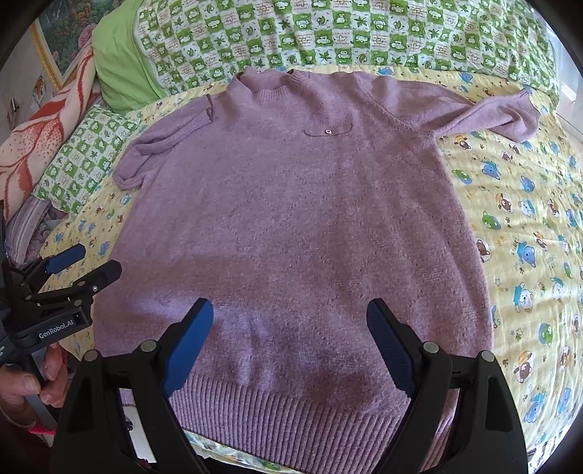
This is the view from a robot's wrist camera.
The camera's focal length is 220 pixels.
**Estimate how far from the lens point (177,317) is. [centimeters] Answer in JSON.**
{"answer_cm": 17.8}

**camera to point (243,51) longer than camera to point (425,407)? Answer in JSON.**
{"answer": true}

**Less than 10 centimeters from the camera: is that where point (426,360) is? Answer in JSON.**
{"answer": true}

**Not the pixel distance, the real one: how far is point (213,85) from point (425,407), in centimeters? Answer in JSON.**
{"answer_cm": 57.9}

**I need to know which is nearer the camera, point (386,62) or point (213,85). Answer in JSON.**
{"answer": "point (386,62)"}

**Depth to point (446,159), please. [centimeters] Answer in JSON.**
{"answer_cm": 22.6}

